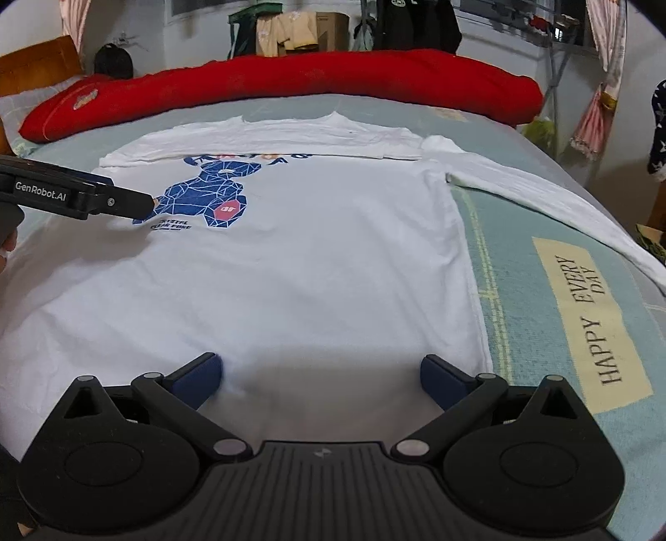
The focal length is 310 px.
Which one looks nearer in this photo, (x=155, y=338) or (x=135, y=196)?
(x=155, y=338)

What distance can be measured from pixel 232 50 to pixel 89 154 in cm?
161.0

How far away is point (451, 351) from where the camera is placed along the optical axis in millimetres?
140

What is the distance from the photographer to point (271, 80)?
23.54 inches

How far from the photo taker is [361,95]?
2.083 feet

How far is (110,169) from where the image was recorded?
30.4cm

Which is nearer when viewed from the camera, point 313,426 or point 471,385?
point 471,385

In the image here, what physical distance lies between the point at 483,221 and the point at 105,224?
0.32 meters

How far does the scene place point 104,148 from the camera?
44.3 centimetres

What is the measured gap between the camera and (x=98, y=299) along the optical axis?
0.15 meters

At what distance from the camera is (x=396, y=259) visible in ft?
0.61

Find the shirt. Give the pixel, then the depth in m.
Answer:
(333,271), 0.178 m

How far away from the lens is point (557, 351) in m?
0.14

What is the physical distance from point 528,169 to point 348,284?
37.6 centimetres

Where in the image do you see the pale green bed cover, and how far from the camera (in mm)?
[541,333], 149 mm

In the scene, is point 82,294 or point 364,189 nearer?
point 82,294

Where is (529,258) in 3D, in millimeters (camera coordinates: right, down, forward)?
(156, -21, 197)

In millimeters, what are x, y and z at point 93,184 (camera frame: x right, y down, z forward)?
(-136, -60, 139)

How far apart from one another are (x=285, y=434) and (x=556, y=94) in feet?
8.24
